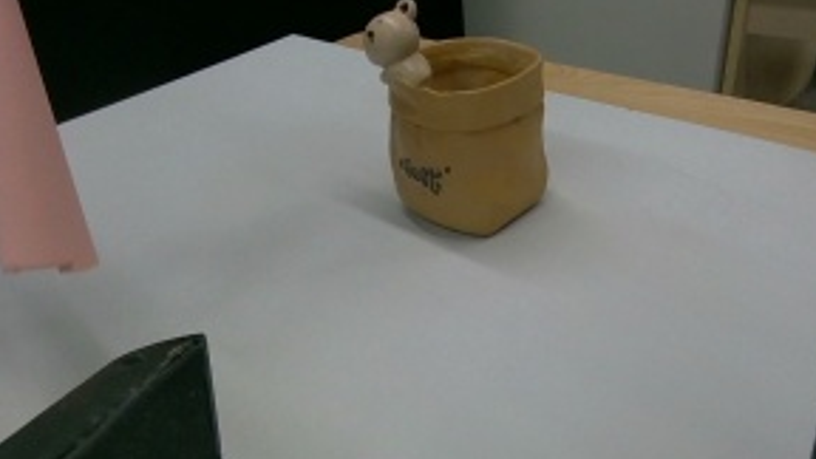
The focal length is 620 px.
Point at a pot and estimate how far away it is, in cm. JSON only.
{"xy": [468, 134], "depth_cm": 28.0}
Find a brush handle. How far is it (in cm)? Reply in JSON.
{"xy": [15, 131], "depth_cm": 19.5}
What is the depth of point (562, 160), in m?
0.371
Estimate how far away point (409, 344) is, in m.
0.264
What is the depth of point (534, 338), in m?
0.257
